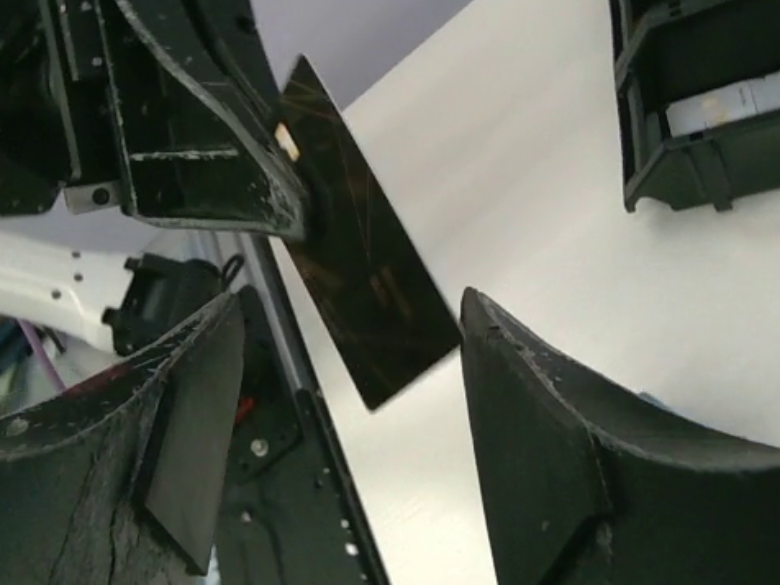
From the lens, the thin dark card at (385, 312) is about 16 cm away.
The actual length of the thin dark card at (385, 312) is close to 8 cm.
